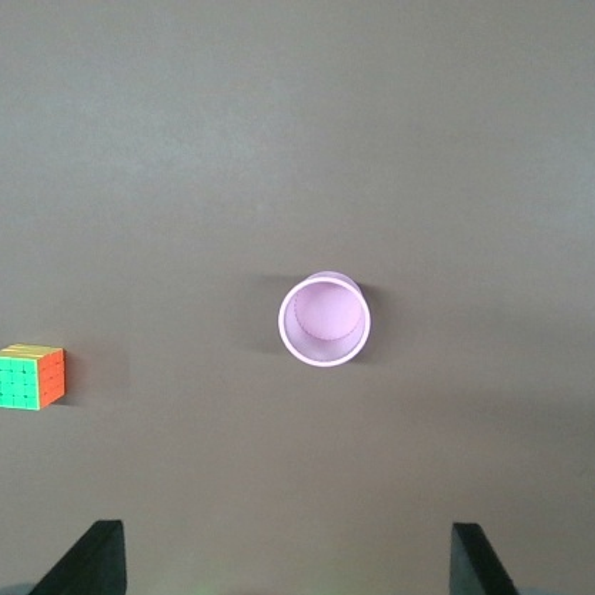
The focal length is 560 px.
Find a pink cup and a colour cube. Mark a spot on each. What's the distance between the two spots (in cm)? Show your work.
Pink cup: at (324, 314), depth ≈ 63.1 cm
Colour cube: at (26, 374), depth ≈ 61.3 cm
Offset across the image ≈ 33.9 cm
Depth offset = 63.1 - 61.3 = 1.8 cm
Straight-line distance = √(offset across the image² + depth offset²) = √(33.9² + 1.8²) = 33.9 cm
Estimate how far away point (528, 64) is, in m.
0.568
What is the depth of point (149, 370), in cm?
66.6
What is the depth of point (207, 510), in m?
0.705
